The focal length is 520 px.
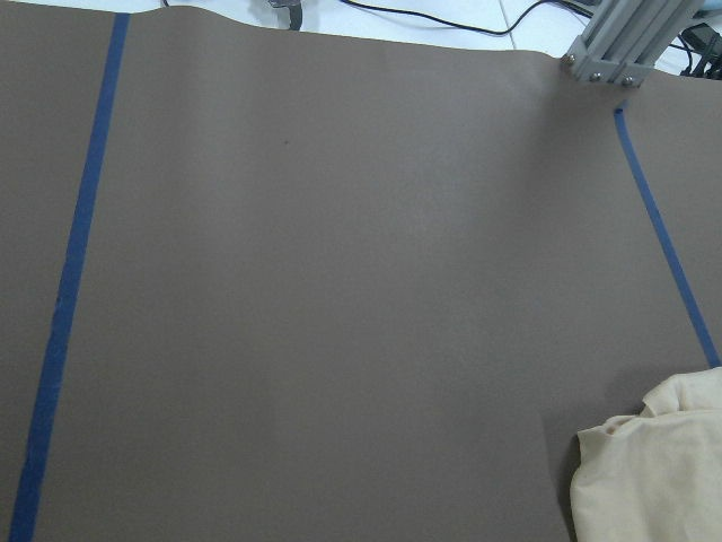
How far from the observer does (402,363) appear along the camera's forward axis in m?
0.30

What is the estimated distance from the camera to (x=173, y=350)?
0.28 meters

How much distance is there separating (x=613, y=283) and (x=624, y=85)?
0.678 feet

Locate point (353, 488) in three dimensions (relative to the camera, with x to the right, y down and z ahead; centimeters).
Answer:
(-0.4, 10.8, 26.4)

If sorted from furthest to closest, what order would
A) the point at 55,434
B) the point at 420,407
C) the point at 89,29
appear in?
1. the point at 89,29
2. the point at 420,407
3. the point at 55,434

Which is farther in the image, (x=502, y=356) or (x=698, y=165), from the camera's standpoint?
(x=698, y=165)

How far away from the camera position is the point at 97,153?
32.7 centimetres

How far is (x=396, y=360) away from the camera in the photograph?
0.30 m

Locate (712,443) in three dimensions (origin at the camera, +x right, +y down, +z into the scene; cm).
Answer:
(21.1, 10.2, 31.3)

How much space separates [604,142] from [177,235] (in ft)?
1.10

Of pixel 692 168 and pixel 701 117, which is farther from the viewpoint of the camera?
pixel 701 117

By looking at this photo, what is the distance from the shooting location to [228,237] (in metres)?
0.32

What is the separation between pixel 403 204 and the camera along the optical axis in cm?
35.5

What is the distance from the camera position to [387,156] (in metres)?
0.37

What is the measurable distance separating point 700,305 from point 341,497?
28.0 cm

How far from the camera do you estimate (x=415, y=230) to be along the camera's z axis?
34.6 centimetres

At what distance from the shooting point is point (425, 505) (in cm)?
26.7

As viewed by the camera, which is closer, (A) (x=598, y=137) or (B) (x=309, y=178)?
(B) (x=309, y=178)

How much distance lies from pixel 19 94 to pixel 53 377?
0.20 metres

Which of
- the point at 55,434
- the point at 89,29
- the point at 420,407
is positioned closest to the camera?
the point at 55,434

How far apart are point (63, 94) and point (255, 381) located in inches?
9.12

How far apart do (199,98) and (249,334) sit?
7.00 inches

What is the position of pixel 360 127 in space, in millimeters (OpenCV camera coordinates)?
(-1, -106, 380)
